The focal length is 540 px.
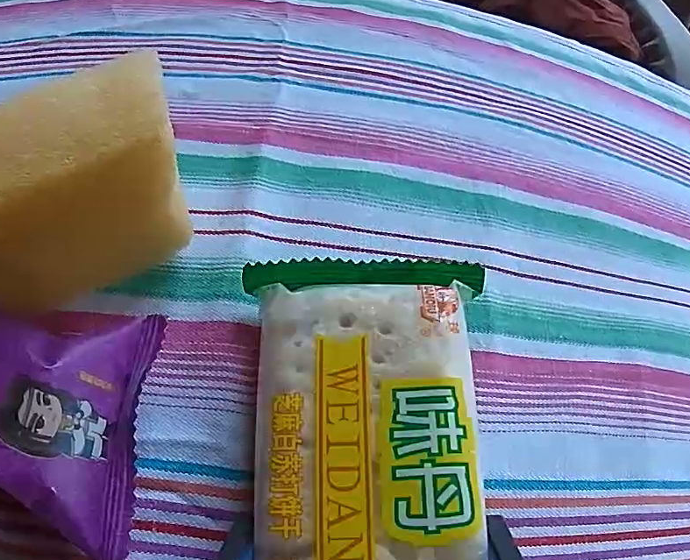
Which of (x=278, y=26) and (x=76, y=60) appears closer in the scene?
(x=76, y=60)

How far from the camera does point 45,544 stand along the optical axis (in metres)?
0.099

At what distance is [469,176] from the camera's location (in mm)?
191

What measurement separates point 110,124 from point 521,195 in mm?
144

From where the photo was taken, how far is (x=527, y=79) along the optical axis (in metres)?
0.242

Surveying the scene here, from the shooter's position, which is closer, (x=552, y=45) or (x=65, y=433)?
(x=65, y=433)

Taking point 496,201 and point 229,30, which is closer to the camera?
point 496,201

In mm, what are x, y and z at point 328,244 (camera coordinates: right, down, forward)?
(-5, -11, 162)

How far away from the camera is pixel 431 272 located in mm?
130

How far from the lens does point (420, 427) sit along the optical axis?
0.107m

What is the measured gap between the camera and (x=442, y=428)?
0.350 feet

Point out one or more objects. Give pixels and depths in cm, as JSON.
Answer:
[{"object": "Weidan cracker packet", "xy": [373, 474], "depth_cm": 10.2}, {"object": "purple candy packet", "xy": [31, 421], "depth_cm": 9.0}, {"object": "yellow sponge wedge", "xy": [48, 202], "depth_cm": 10.0}, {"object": "striped tablecloth", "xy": [688, 386], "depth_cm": 15.9}]

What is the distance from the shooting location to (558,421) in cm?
14.2

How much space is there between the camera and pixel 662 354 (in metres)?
0.164

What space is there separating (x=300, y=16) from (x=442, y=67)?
0.233 ft

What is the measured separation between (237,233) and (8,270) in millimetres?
68

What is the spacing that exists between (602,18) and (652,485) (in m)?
0.413

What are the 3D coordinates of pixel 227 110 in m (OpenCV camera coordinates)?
(-0.043, -0.063, 0.189)
